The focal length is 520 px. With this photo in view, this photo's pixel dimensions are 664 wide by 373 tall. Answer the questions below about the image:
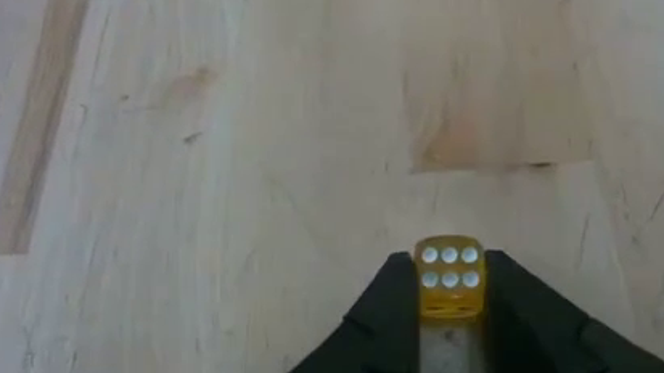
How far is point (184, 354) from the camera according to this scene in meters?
0.112

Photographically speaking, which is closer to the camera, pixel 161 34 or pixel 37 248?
pixel 37 248

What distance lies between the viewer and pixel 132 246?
0.123 m

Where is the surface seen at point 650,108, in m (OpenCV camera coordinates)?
(0.080, -0.020, 0.121)

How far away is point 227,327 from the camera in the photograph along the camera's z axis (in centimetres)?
11.3

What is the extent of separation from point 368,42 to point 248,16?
3.5cm

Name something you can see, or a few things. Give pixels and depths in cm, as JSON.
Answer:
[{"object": "small yellow die", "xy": [447, 278], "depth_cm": 10.0}]

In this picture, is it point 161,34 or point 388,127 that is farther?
point 161,34

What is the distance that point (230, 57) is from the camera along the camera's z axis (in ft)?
0.469

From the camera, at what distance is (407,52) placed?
0.137 meters

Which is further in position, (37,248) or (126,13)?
(126,13)

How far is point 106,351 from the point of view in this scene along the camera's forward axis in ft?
0.375

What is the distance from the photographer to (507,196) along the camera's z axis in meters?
0.116

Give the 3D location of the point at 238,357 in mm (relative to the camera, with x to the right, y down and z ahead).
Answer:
(-18, 35, 110)

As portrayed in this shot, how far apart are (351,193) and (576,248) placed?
0.171ft

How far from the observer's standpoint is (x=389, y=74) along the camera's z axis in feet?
0.441

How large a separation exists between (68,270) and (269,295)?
0.045 metres

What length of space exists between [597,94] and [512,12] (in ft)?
0.110
